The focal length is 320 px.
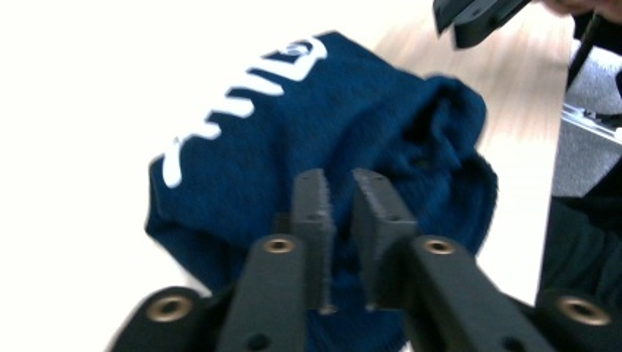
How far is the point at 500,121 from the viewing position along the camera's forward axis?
0.270 metres

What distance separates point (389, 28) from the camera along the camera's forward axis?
318mm

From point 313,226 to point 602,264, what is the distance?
1.234ft

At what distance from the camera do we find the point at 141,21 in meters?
0.291

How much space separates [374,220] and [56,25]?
1.126 feet

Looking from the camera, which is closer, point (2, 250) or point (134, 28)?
point (2, 250)

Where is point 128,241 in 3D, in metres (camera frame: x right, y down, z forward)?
(-0.113, 0.040, 0.196)

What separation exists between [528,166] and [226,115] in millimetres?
233

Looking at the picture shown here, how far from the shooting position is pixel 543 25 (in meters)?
0.342

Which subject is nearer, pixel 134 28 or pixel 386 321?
pixel 386 321

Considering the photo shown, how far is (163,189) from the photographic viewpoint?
0.545 ft

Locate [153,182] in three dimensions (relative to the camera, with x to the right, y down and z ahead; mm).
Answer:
(-85, 3, 172)

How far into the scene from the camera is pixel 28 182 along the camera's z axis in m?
0.208

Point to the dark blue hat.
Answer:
(323, 138)

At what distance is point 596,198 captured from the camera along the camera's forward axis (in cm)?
39.0

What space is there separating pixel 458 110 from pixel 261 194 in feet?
0.400

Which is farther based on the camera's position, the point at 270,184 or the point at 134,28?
the point at 134,28

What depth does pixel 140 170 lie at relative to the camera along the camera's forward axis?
8.61 inches
